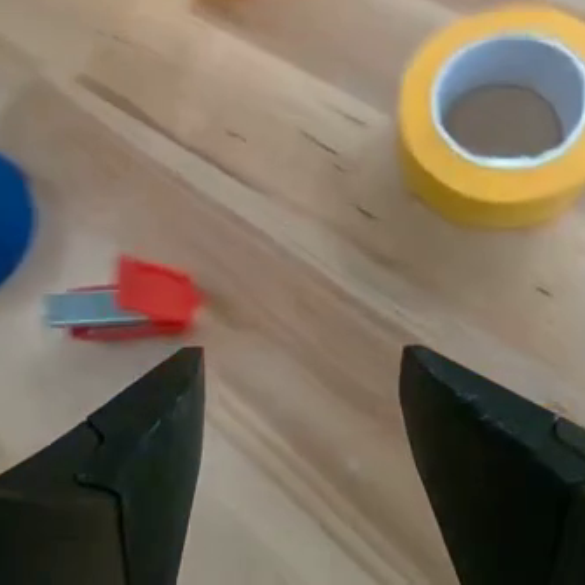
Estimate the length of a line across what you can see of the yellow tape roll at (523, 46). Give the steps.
Real size ≈ 6.4 cm
Edges: (514, 6), (514, 226)
Apparent size = 226 − 6 = 220 px
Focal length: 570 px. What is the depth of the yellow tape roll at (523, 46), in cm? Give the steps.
Depth = focal length × real size ÷ apparent size = 570 × 6.4 ÷ 220 = 16.6 cm
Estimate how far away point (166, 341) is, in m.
0.193
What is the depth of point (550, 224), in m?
0.172
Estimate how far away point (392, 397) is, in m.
0.171
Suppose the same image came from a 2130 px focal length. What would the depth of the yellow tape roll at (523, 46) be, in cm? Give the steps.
Depth = focal length × real size ÷ apparent size = 2130 × 6.4 ÷ 220 = 62.0 cm
